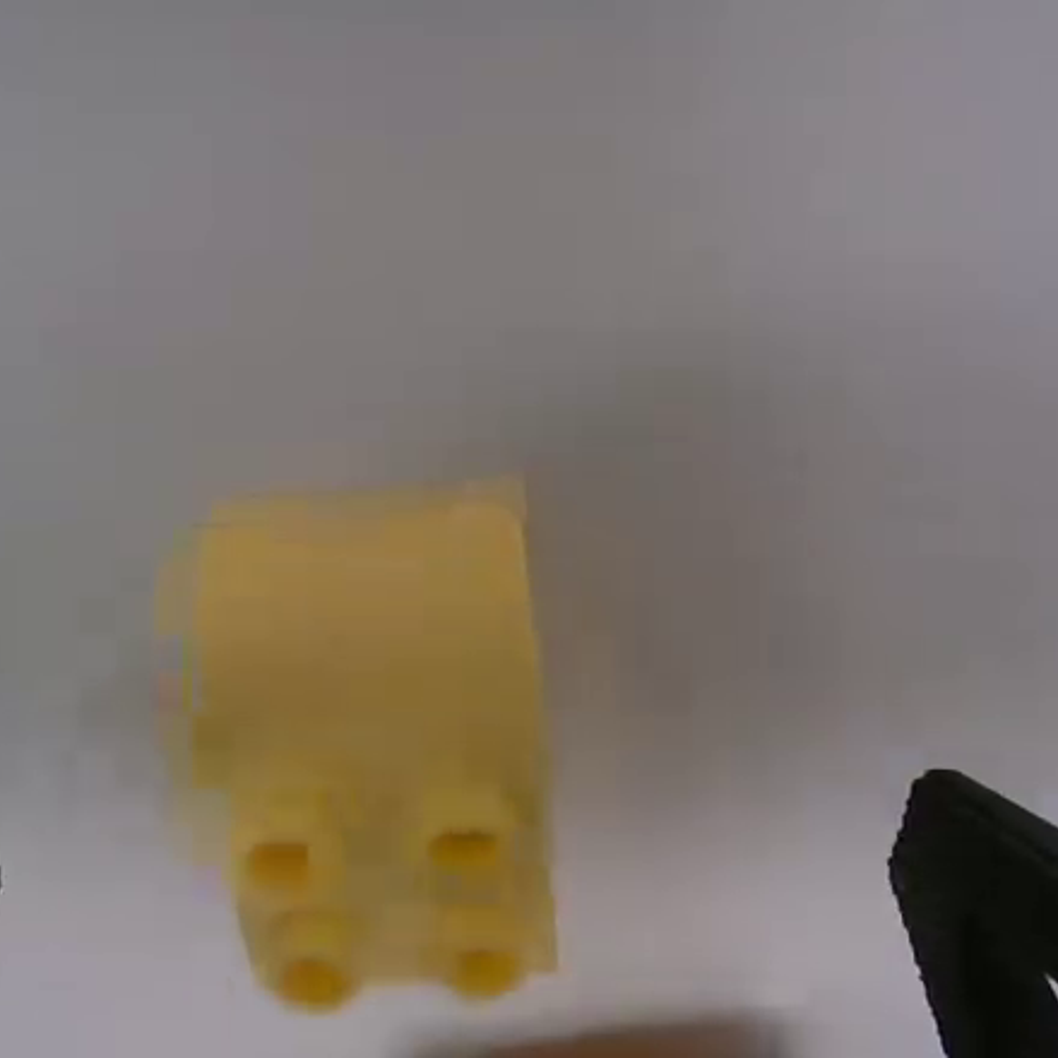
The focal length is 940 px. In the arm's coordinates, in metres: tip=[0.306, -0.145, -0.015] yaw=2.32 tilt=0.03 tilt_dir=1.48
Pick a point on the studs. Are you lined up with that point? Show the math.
Studs: at (470, 845)
Spot straight below the gripper: (448, 830)
Offset right in the picture ≈ 0.002 m
Offset up in the picture ≈ 0.004 m
Picture right, in the arm's axes = (cos(yaw), sin(yaw)) = (cos(2.32), sin(2.32)) = (-0.681, 0.732)
Picture up, in the arm's axes = (-sin(yaw), cos(yaw)) = (-0.732, -0.681)
Move = offset right × picture right + offset up × picture up = 0.002 × (-0.681, 0.732) + 0.004 × (-0.732, -0.681) = (-0.004, -0.001) m
New position = tip + move = (0.306, -0.145) + (-0.004, -0.001) = (0.302, -0.146) m
Distance to move = √((-0.004)² + (-0.001)²) = 0.004 m
Lined up (within 0.02 m)? 0.004 < 0.02, so yes
